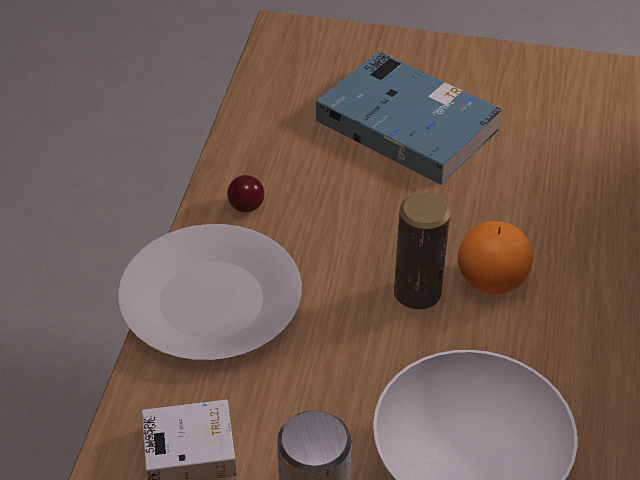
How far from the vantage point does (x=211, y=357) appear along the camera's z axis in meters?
1.290

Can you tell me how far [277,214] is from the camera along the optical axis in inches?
57.90

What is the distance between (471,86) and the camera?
164.3cm

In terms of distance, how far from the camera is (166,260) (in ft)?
4.599

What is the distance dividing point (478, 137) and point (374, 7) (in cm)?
133.4

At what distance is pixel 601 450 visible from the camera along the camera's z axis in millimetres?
1237

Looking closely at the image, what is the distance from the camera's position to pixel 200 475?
1.203 metres

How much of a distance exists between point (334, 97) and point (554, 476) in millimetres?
604

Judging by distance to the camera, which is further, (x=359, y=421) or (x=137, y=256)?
(x=137, y=256)

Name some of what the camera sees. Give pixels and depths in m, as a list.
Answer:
- can [421, 250]: 1.295 m
- book [408, 116]: 1.548 m

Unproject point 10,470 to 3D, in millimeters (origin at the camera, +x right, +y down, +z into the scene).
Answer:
(-484, 361, 1936)

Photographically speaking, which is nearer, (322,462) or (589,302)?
(322,462)

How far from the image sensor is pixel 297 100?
1.620 m

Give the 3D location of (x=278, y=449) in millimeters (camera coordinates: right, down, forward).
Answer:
(-37, 185, 1095)

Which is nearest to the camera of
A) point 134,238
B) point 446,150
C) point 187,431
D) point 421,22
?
point 187,431

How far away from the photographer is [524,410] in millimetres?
1239

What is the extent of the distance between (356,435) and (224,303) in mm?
224

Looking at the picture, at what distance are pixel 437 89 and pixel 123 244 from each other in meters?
0.888
